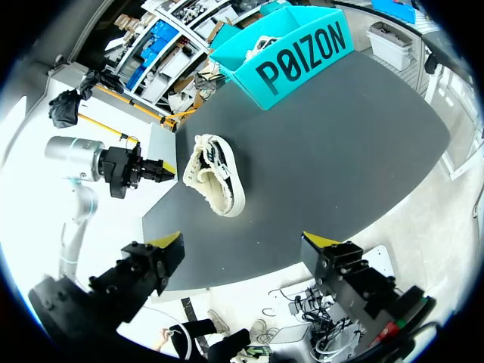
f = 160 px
Relative to the camera, the shoebox sits at a depth of 0.31 meters.
The distance between the lens and the shoe is 0.38 meters.
The width across the shoe works out to 0.13 meters.
